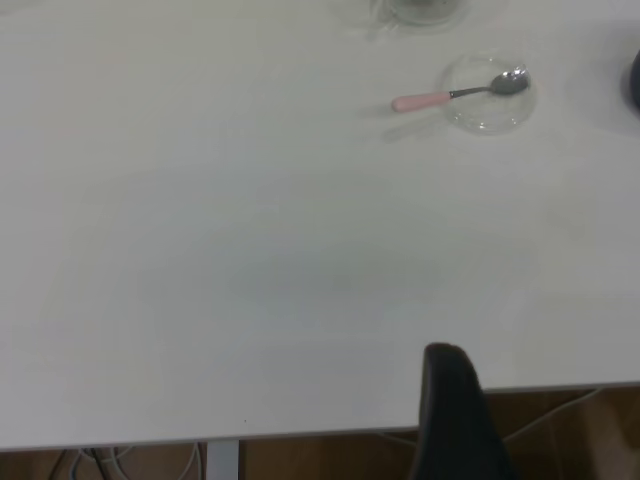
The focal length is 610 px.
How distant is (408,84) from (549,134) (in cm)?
13.5

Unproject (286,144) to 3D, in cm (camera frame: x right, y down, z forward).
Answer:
(-3.6, -9.3, 55.5)

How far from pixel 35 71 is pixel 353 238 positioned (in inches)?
13.90

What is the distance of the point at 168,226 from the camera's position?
1.716ft

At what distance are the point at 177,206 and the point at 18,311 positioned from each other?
0.150m

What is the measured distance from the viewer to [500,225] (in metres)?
0.515

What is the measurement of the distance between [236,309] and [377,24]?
1.049ft

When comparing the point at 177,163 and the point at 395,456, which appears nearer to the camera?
the point at 177,163

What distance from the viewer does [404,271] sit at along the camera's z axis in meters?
0.500

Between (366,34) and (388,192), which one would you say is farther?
(366,34)

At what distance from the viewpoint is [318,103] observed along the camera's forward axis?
57.2 cm

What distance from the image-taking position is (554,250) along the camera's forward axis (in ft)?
1.655

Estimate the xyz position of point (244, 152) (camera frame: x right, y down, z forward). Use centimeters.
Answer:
(-7.4, -8.6, 55.2)

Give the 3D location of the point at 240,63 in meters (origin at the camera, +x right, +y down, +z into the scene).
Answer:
(-0.083, -0.178, 0.594)

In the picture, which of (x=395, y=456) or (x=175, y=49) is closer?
(x=175, y=49)

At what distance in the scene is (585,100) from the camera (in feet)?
1.850

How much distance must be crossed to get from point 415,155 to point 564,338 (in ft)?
0.648

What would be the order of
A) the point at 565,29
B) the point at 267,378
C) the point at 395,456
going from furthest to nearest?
the point at 395,456, the point at 565,29, the point at 267,378

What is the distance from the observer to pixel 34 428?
456 millimetres

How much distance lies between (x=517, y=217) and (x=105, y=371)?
0.354 m

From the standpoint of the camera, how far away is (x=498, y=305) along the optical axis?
0.486 meters

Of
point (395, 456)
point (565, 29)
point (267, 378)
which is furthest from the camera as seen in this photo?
point (395, 456)

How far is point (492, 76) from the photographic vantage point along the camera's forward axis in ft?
1.897
